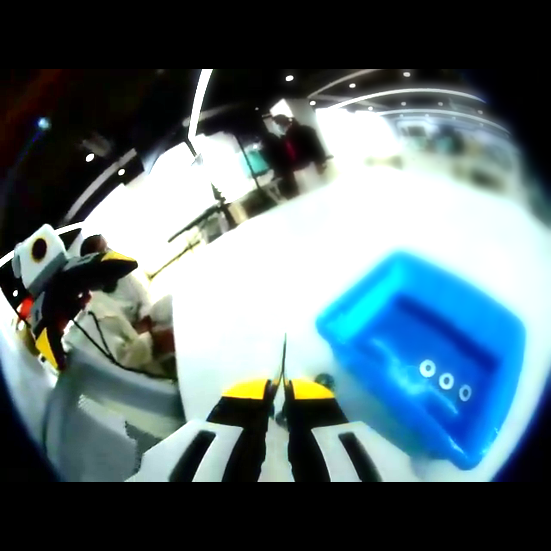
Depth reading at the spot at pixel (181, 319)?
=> 316 mm
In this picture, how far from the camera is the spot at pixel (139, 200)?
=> 2707 mm
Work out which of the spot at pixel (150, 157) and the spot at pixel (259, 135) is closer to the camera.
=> the spot at pixel (150, 157)
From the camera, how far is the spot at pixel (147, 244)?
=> 3197 mm
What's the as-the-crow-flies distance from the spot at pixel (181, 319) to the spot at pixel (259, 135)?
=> 1842 mm
